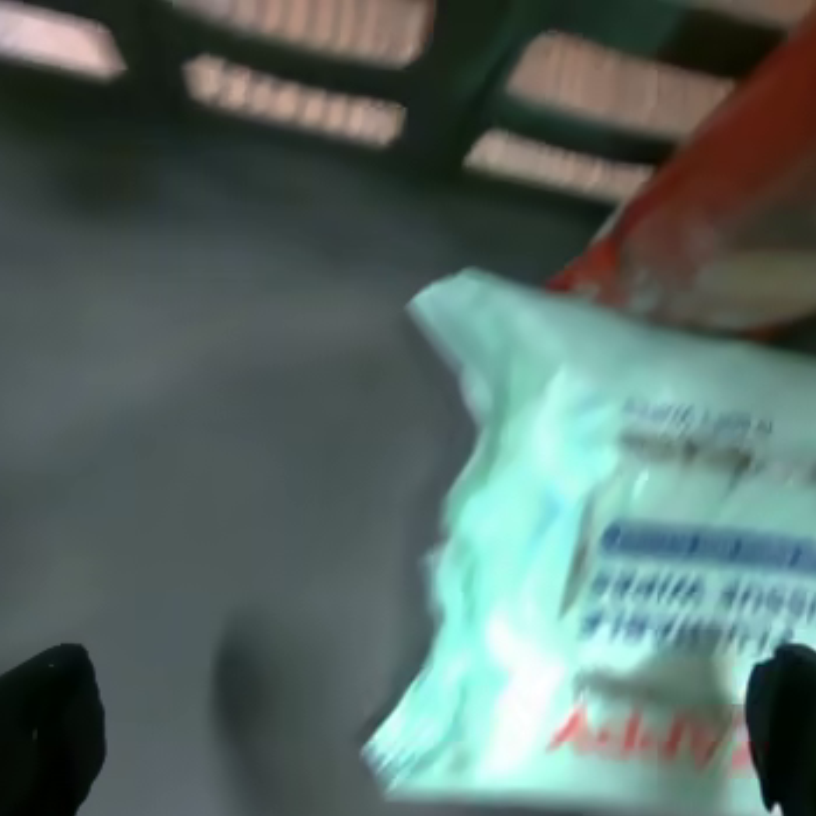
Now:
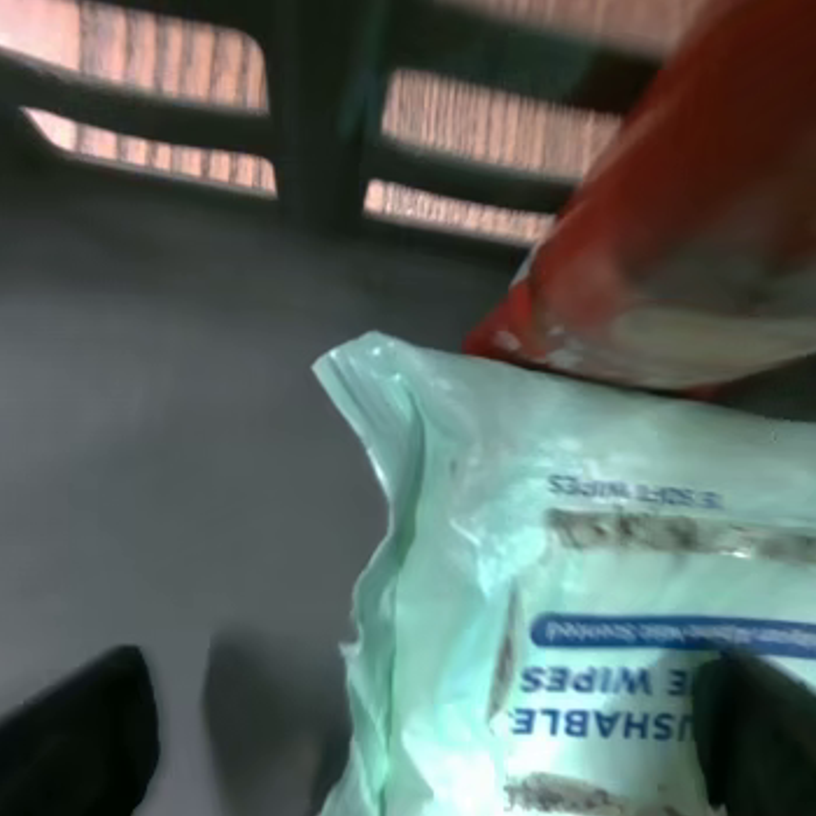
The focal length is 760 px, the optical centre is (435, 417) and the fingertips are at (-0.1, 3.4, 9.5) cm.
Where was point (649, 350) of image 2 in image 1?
[723, 292]
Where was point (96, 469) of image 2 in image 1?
[205, 394]
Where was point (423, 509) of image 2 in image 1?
[509, 429]
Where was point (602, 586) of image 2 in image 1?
[667, 500]
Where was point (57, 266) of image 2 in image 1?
[180, 206]
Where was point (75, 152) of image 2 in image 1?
[215, 100]
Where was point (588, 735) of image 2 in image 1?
[648, 633]
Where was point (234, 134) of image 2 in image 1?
[378, 83]
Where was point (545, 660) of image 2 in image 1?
[614, 563]
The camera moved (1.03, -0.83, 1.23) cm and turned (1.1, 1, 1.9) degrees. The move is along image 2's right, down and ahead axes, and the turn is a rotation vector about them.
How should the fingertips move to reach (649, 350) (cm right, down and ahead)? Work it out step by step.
Match in image 1: (723, 292)
Lens distortion: small
Without the rotation = (723, 292) rotated by (-1.1, -1, -1.9) degrees = (703, 299)
Parallax in x = 703 - 649 = 54 px
Pixels from centre = 703 - 435 = 268 px
Depth = (focal length * move right - pixels from centre * move ahead) / parallax = (760 * 1.03 - 268 * 1.23) / 54 = (782.8 - 329.64) / 54 = 453.16 / 54 = 8.4 cm
Right of the camera = (x - centre x) * depth / focal length = (649 - 435) * 8.4 / 760 = 2.4 cm
Down from the camera = (y - centre y) * depth / focal length = (350 - 417) * 8.4 / 760 = -0.7 cm
Offset = (right, down, depth) - fingertips = (2.4, -0.7, 8.4) - (-0.1, 3.4, 9.5) = (2.5, -4.1, -1.1) cm
Between the fingers? no
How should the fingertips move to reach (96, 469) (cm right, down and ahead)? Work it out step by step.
Match in image 1: (205, 394)
Lens distortion: small
Without the rotation = (205, 394) rotated by (-1.1, -1, -1.9) degrees = (190, 416)
Parallax in x = 190 - 96 = 94 px
Pixels from centre = 190 - 435 = -245 px
Depth = (focal length * move right - pixels from centre * move ahead) / parallax = (760 * 1.03 - (-245) * 1.23) / 94 = (782.8 - (-301.35)) / 94 = 1084.15 / 94 = 11.5 cm
Right of the camera = (x - centre x) * depth / focal length = (96 - 435) * 11.5 / 760 = -5.1 cm
Down from the camera = (y - centre y) * depth / focal length = (469 - 417) * 11.5 / 760 = 0.8 cm
Offset = (right, down, depth) - fingertips = (-5.1, 0.8, 11.5) - (-0.1, 3.4, 9.5) = (-5.0, -2.6, 2.0) cm
Between the fingers? no
